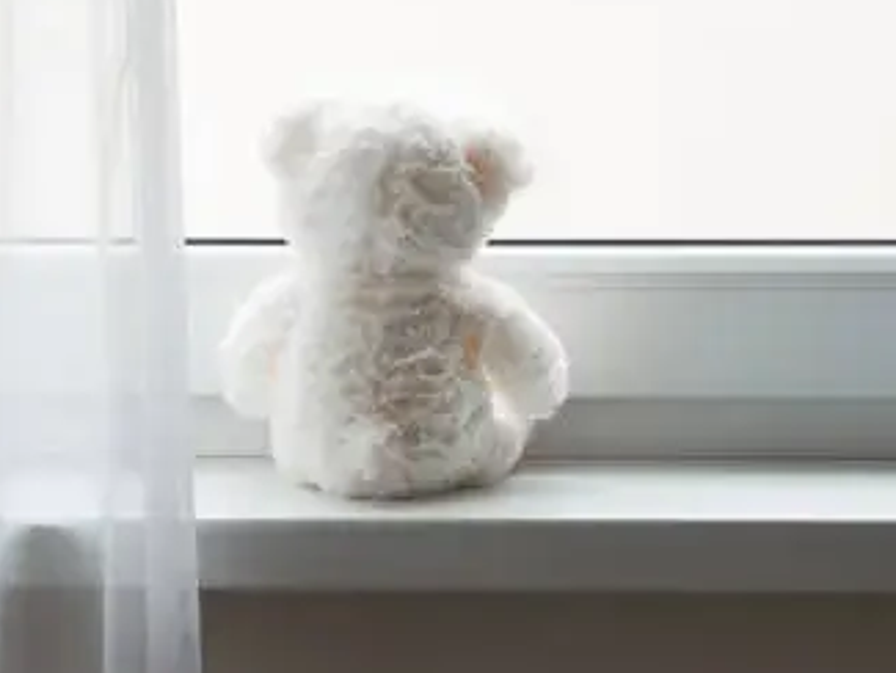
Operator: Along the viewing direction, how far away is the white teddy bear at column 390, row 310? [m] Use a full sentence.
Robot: The white teddy bear at column 390, row 310 has a depth from the camera of 2.09 m.
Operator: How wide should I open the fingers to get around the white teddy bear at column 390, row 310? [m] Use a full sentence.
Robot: Width-wise, the white teddy bear at column 390, row 310 comes in at 0.24 m.
